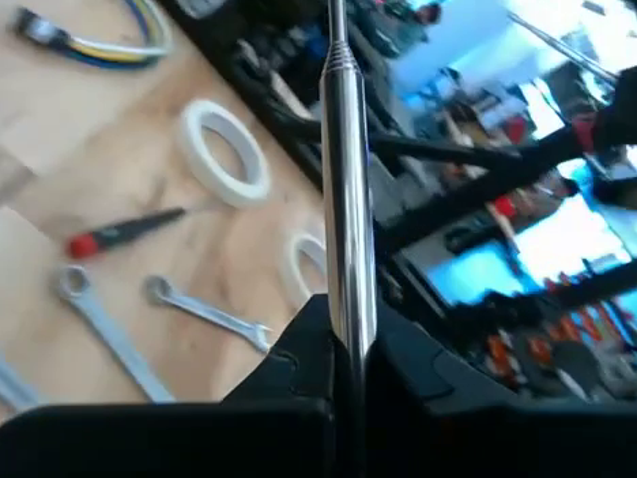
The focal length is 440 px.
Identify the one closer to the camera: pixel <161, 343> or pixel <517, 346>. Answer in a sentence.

Of the two, pixel <161, 343> and pixel <517, 346>, the one nearest the camera is pixel <161, 343>.

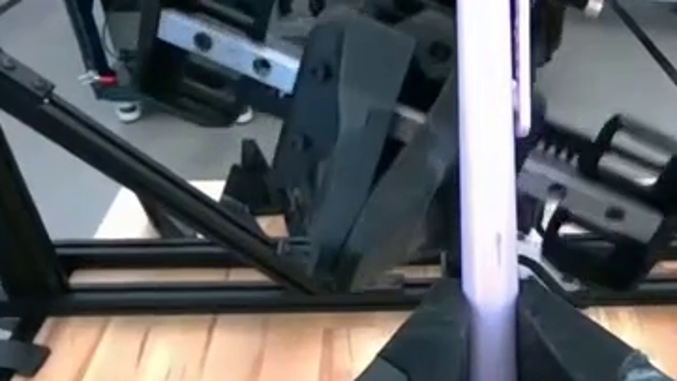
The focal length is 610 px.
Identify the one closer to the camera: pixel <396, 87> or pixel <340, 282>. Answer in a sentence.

Of the two, pixel <396, 87> and pixel <340, 282>, the one nearest the camera is pixel <340, 282>.

